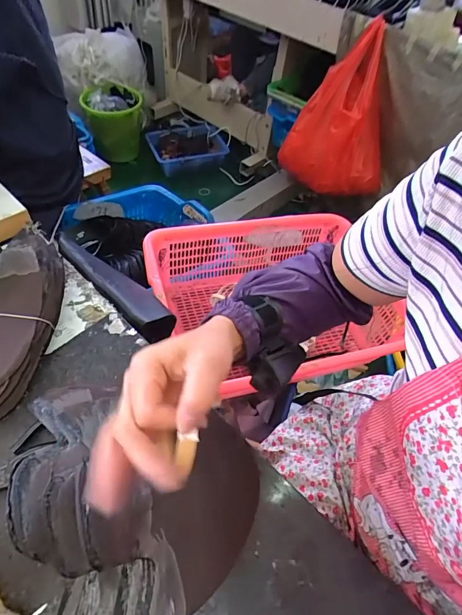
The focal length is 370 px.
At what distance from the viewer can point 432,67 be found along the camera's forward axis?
113.8 cm

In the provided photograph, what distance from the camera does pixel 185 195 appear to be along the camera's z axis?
208.4 centimetres

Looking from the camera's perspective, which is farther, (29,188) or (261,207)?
(261,207)

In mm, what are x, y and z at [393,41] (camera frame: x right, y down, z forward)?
(520, -852, 1171)

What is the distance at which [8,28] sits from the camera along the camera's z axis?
71.5 cm

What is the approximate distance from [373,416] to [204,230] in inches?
21.96

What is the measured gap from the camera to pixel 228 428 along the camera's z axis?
408 millimetres

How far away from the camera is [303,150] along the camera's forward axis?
1368mm

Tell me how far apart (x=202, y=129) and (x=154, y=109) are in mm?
329

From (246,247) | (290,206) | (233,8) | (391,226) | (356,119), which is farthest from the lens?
(290,206)

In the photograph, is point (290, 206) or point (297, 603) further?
point (290, 206)

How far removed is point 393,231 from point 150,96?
222.9cm

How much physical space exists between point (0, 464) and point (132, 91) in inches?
77.25

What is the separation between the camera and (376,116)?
1.26 meters

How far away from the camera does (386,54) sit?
1.18m

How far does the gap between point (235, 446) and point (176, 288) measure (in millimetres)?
539

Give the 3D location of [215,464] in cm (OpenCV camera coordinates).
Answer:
(-1.6, 16.5, 38.2)

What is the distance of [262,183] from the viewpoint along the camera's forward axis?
1.58 m

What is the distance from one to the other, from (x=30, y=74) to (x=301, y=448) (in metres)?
0.91

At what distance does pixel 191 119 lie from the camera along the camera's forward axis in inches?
91.02

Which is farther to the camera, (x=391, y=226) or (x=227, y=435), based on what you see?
(x=227, y=435)

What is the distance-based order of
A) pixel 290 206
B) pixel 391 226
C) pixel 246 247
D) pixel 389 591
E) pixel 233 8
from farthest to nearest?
pixel 290 206
pixel 233 8
pixel 246 247
pixel 389 591
pixel 391 226

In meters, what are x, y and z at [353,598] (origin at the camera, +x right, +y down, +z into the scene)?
(0.113, 0.270, 0.339)
